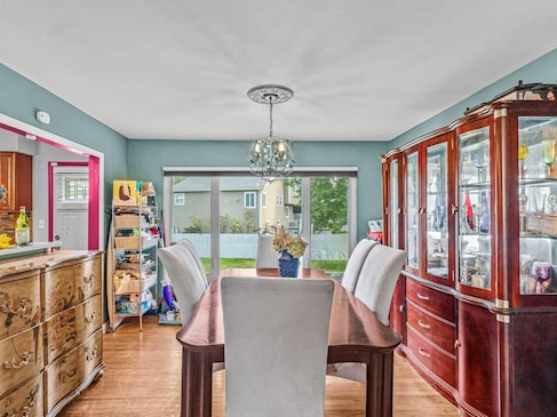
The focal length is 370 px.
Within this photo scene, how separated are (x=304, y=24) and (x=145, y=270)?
3667 millimetres

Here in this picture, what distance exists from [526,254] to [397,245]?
64.2 inches

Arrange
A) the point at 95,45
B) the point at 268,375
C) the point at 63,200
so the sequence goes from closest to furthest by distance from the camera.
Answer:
1. the point at 268,375
2. the point at 95,45
3. the point at 63,200

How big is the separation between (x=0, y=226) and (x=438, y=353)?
530 cm

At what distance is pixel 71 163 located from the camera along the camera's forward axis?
17.2ft

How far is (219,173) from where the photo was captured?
5.38 metres

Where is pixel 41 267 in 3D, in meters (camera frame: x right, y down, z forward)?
(-1.46, 0.37, 2.25)

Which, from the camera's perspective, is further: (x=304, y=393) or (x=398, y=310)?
(x=398, y=310)

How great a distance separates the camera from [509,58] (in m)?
2.67

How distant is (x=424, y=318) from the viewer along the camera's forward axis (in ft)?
10.4

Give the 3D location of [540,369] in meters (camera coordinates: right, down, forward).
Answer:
(1.53, 0.94, 2.21)

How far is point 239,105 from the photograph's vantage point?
3.61 meters

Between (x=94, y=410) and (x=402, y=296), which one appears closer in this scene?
(x=94, y=410)

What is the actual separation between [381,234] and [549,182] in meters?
2.65

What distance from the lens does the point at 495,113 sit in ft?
7.60

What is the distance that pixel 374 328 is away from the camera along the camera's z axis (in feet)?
6.29

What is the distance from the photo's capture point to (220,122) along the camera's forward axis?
169 inches

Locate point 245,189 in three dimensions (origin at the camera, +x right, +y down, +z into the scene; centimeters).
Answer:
(-50, -29, 553)

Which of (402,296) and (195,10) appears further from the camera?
(402,296)

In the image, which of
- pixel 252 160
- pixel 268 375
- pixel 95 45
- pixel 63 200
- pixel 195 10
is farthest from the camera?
pixel 63 200

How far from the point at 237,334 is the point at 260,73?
198cm

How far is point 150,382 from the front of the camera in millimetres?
3023

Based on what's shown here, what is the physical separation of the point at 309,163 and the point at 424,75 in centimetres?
267
